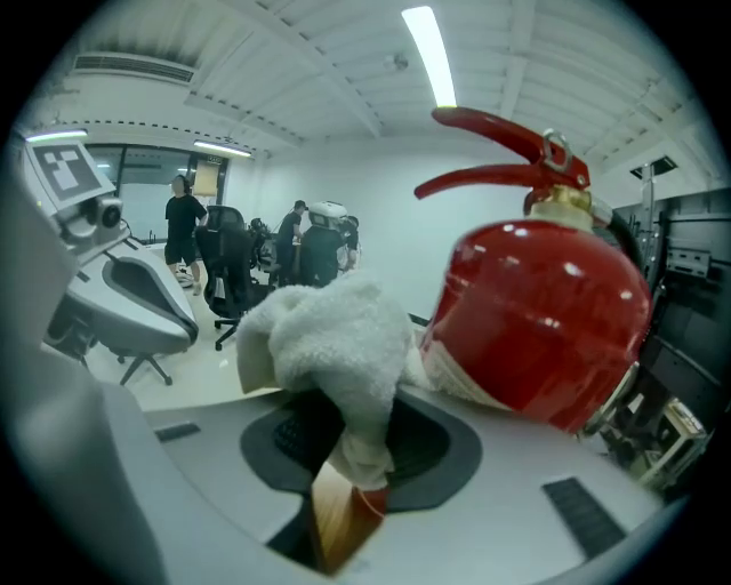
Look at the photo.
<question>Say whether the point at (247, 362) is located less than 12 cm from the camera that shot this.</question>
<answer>Yes</answer>
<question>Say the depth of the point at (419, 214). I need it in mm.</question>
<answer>2111 mm from the camera.</answer>
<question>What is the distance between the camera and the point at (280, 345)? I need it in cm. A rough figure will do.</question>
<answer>7 cm or so.</answer>
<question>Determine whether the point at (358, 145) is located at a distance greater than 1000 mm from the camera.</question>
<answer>Yes</answer>
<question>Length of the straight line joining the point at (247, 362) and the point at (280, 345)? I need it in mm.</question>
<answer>Approximately 40 mm.</answer>
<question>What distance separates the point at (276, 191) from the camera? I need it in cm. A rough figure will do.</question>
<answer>322 cm or so.</answer>
